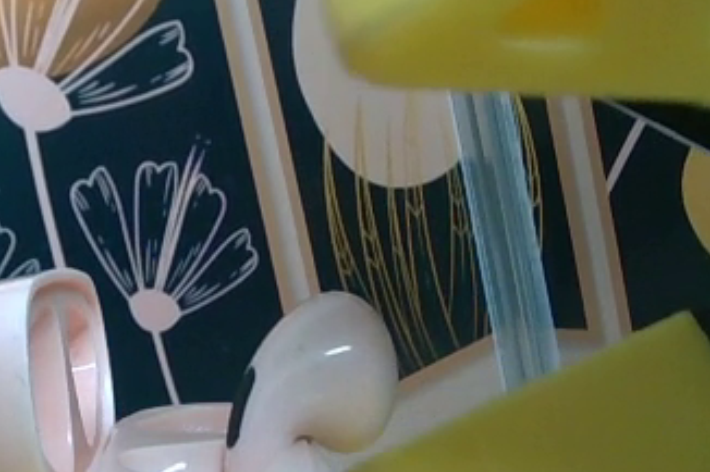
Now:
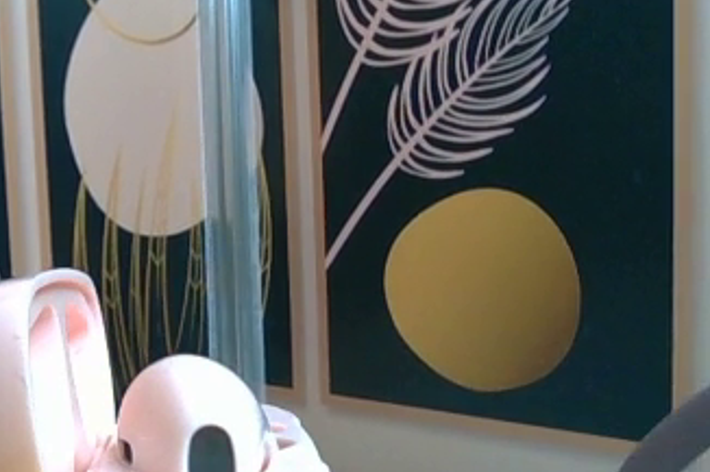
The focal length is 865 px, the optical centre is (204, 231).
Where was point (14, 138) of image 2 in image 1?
[249, 110]
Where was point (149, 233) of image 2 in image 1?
[403, 185]
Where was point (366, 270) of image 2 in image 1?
[658, 189]
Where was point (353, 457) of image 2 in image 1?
hidden
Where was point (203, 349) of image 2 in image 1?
[480, 296]
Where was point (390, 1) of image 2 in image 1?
out of view
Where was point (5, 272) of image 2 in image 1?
[262, 247]
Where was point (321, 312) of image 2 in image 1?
[609, 241]
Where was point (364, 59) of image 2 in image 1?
out of view
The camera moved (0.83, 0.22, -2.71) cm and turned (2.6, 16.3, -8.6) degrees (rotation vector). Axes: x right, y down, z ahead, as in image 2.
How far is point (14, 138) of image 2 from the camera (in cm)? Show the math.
Same point in image 1: (249, 110)
Lens distortion: small
With the camera's turn undone = (249, 110) rotated by (-2.6, -16.3, 8.6) degrees = (16, 137)
Disparity in x = 16 - 14 = 2 px, too small to triangulate
Depth by eye ≈ 69.4 cm
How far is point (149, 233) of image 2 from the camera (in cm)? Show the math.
Same point in image 1: (403, 185)
Lens distortion: small
With the camera's turn undone = (403, 185) rotated by (-2.6, -16.3, 8.6) degrees = (156, 236)
Disparity in x = 156 - 149 = 7 px, too small to triangulate
Depth by eye ≈ 82.6 cm
